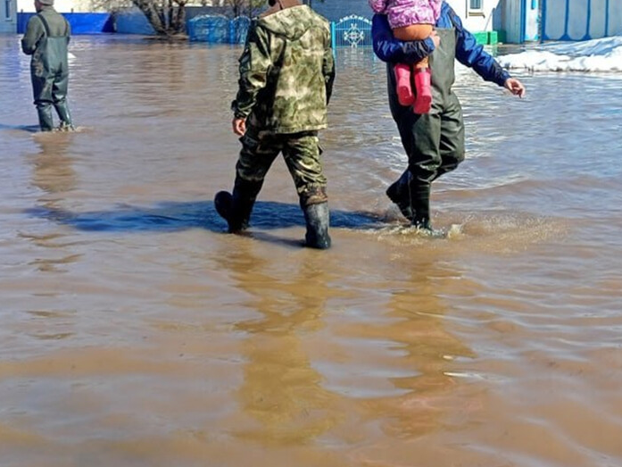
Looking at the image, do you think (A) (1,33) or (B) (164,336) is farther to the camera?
(A) (1,33)

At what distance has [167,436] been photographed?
359cm

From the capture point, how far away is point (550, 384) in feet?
12.8

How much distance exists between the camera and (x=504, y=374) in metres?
4.04

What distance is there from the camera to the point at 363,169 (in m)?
9.05

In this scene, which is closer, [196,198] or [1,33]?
[196,198]

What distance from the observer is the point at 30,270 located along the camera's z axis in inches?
232

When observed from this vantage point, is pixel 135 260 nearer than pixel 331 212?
Yes

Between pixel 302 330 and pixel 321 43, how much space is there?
2066 mm

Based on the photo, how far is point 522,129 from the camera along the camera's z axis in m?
11.8

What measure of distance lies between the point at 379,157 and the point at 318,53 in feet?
12.3

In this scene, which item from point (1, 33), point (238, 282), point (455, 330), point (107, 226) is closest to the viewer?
point (455, 330)

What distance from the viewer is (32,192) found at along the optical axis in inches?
328

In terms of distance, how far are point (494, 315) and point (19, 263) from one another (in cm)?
287

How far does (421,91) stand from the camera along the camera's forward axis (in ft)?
19.6

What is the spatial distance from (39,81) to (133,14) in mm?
40660

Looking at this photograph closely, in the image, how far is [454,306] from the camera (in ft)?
16.2

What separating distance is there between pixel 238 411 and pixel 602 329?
1.78 meters

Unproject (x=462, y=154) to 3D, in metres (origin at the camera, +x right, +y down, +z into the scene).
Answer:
(0.99, -0.51, 6.45)

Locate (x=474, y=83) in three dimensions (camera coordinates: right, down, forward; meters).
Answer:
(3.23, -2.97, 19.48)

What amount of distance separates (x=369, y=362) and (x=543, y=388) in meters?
0.75

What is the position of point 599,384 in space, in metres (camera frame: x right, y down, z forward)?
(1.14, 0.60, 3.89)

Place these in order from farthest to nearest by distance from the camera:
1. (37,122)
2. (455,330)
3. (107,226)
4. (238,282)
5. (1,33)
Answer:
(1,33) > (37,122) > (107,226) > (238,282) > (455,330)
